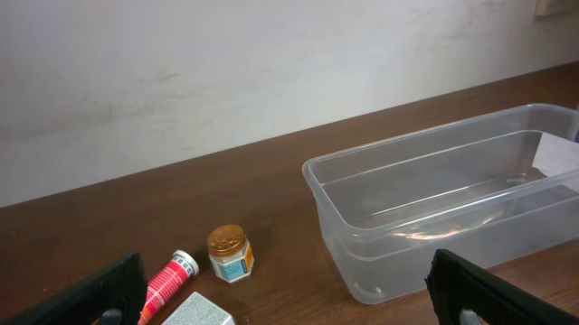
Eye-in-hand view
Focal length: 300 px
Tell me whether the red tube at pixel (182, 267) is left or right of the end effector. Tell me briefly. -> Confirmed: left.
How far should I advance the hand so its fingertips are level with the red tube? Tell me briefly. -> The red tube: 6.2 inches.
The distance from the gripper fingertips to the jar is what? Tell me briefly. -> My estimate: 8.5 inches.
In the tool frame, what's the up-or-down component of the offset to the red tube from the tool axis? Tell me briefly. -> It's 6.4 inches down.
